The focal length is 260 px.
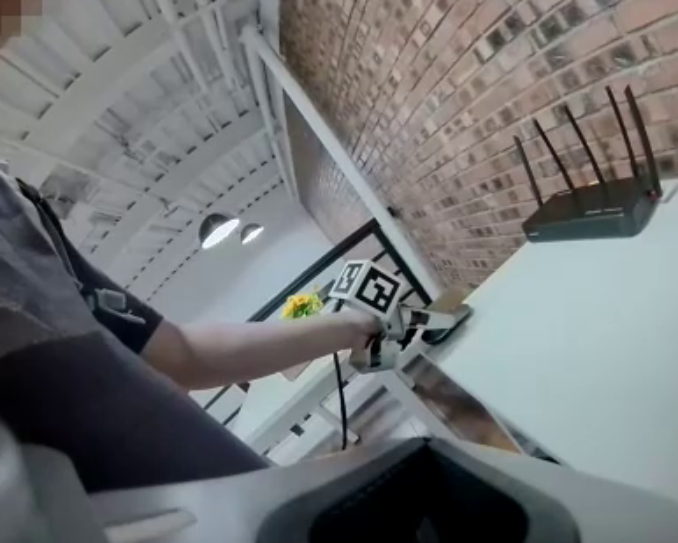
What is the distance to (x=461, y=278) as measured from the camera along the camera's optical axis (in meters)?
1.596

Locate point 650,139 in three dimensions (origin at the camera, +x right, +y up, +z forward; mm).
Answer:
(584, 309, 274)

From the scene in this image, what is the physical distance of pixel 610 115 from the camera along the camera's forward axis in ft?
1.107

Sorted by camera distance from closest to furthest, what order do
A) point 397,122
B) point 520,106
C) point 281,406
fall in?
point 520,106
point 281,406
point 397,122

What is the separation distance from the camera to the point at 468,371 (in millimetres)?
321

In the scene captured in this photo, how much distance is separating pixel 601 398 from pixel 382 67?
4.193ft

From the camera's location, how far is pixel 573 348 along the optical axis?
0.698ft

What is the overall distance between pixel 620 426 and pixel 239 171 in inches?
188.08

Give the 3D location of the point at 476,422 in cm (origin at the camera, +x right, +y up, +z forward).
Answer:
(59.6, -69.8, 97.7)

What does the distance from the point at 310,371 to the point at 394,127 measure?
1.118 meters

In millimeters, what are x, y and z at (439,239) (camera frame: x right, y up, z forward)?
(598, 205, 1535)

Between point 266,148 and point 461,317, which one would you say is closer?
point 461,317

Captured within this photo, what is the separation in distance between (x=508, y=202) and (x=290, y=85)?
1.483 metres

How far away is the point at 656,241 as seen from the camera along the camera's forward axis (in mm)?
208

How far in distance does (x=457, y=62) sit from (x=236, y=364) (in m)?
0.929

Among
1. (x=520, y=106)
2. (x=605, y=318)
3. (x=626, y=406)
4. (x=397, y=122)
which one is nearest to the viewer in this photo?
(x=626, y=406)

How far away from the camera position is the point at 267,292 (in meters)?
4.589

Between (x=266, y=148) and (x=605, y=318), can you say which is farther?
(x=266, y=148)

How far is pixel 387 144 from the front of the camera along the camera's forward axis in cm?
138.3

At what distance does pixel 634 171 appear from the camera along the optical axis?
30.1 centimetres

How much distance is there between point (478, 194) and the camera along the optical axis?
3.092 feet

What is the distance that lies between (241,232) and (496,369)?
4428mm

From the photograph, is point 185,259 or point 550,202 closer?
point 550,202
